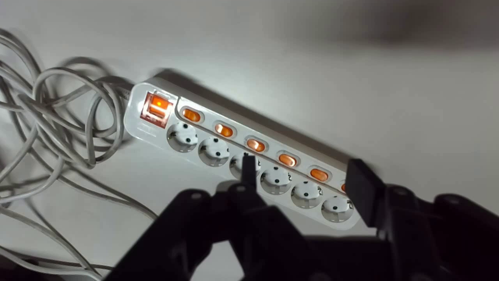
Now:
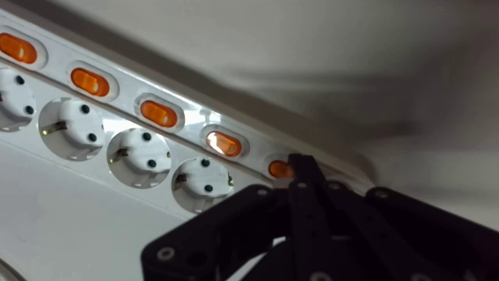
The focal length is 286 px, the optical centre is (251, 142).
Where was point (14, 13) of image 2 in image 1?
[189, 98]
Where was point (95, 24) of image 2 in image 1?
[220, 95]
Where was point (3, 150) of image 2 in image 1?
[166, 157]
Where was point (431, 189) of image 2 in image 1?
[407, 184]
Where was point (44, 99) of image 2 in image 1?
[201, 138]
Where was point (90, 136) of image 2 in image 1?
[216, 152]
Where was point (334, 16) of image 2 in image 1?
[348, 91]
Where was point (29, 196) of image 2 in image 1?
[176, 182]
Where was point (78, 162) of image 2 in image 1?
[215, 167]
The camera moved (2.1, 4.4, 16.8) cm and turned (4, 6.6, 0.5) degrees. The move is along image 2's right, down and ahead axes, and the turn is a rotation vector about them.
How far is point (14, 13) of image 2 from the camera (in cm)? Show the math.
Same point in image 1: (189, 98)
Lens distortion: small
Without the rotation = (189, 98) rotated by (-4, -6.6, -0.5) degrees = (154, 118)
Disparity in x = 154 - 14 = 140 px
Pixels from centre = 154 - 251 = -97 px
Depth = (focal length * move right - pixels from centre * move ahead) / disparity = (286 * 2.1 - (-97) * 16.8) / 140 = (600.6 - (-1629.6)) / 140 = 2230.2 / 140 = 15.9 cm
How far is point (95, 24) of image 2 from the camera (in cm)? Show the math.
Same point in image 1: (220, 95)
Lens distortion: small
Without the rotation = (220, 95) rotated by (-4, -6.6, -0.5) degrees = (186, 115)
Disparity in x = 186 - 95 = 91 px
Pixels from centre = 186 - 251 = -65 px
Depth = (focal length * move right - pixels from centre * move ahead) / disparity = (286 * 2.1 - (-65) * 16.8) / 91 = (600.6 - (-1092)) / 91 = 1692.6 / 91 = 18.6 cm
